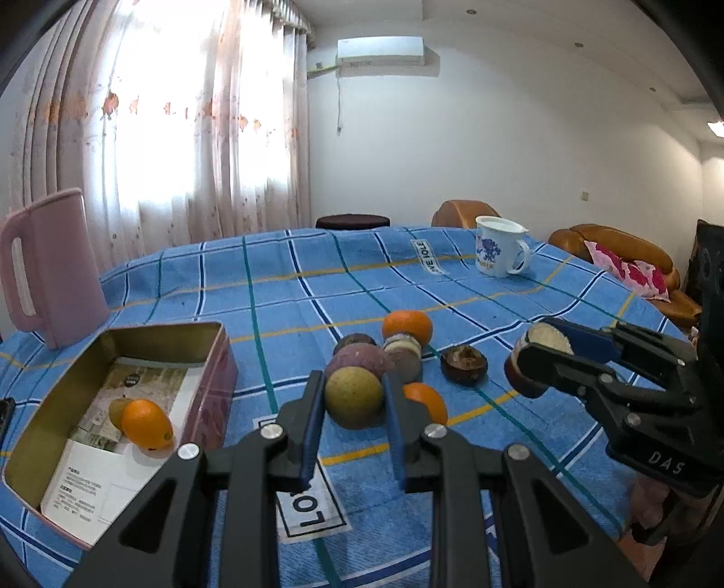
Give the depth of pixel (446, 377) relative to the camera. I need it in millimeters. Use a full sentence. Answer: The distance between the lens and pixel (446, 377) is 220 millimeters.
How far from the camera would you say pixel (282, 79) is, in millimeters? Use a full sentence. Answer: Pixel (282, 79) has a depth from the camera of 1591 millimeters.
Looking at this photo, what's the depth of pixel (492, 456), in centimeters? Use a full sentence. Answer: The camera is separated from pixel (492, 456) by 6.8 centimeters.
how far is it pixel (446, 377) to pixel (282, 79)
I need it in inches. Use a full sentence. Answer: The estimated distance from pixel (282, 79) to pixel (446, 377) is 95.6 inches.
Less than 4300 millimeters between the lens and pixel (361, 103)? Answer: yes
